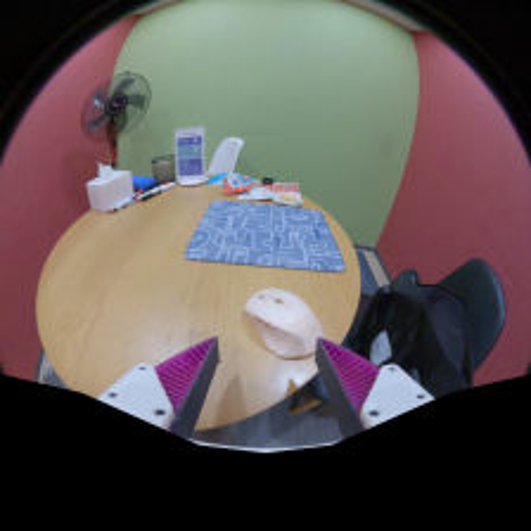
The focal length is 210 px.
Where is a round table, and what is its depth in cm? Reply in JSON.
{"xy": [107, 297], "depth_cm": 26.2}
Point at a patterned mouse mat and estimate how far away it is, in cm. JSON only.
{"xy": [264, 233], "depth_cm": 43.6}
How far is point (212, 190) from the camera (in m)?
0.602
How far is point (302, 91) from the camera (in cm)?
95.5
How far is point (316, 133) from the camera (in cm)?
116.3
